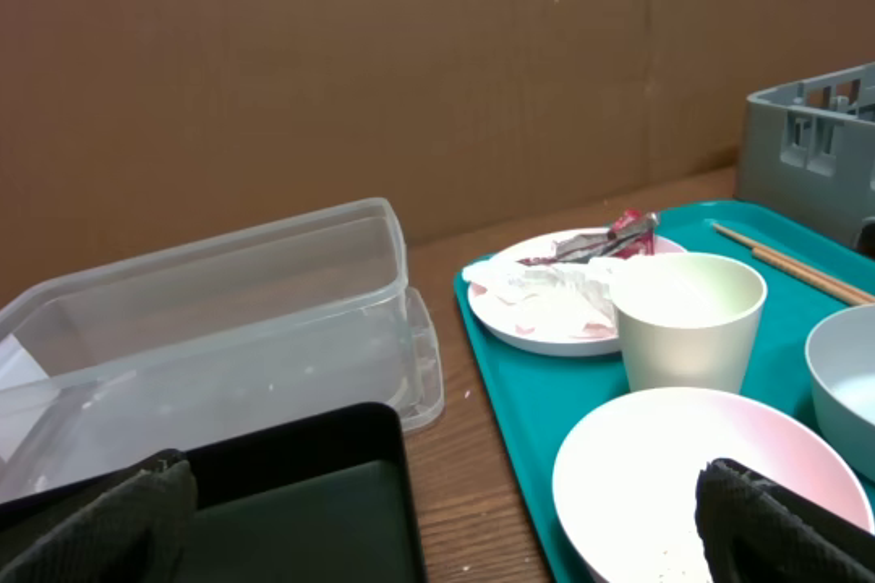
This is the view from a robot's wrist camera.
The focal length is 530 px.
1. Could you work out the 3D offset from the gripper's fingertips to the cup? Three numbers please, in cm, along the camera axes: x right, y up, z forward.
(13.7, 3.2, 20.5)
